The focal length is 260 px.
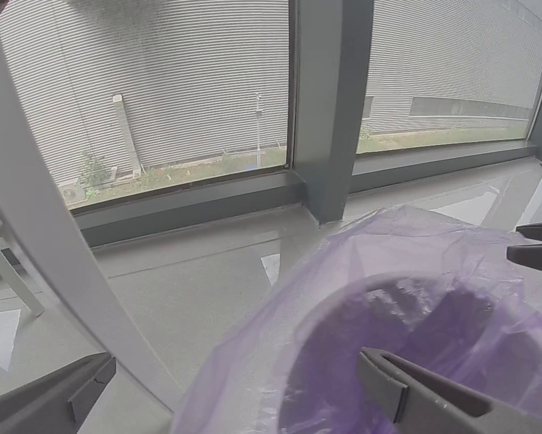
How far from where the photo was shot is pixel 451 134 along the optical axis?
2.738 ft

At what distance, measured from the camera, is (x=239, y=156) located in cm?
61.2

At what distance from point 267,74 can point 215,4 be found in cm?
17.5

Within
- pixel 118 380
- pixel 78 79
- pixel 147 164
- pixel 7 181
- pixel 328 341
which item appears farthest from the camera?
pixel 147 164

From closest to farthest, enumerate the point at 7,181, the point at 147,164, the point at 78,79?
the point at 7,181
the point at 78,79
the point at 147,164

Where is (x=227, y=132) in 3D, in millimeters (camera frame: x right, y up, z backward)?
(-94, 188, -567)

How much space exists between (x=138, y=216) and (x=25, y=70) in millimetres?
379

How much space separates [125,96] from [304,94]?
0.36m

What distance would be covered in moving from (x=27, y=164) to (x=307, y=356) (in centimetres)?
17.2

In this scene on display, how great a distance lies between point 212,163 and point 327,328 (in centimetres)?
50.5

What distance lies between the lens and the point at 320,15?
1.278ft

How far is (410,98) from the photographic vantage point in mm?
688

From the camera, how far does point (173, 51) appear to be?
427mm

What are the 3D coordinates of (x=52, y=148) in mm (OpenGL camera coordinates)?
(-448, 149, -427)

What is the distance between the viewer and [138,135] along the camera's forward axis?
49.4cm

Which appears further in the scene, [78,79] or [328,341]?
[78,79]

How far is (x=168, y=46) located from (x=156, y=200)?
0.33 meters

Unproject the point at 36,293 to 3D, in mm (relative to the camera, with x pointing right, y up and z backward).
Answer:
(-488, -161, -409)

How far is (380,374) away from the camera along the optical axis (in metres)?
0.08

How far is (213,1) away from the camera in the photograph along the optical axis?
1.301 feet

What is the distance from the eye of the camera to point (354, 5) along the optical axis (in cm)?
34.4

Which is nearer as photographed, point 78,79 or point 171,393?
point 171,393

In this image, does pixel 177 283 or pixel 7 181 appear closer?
pixel 7 181
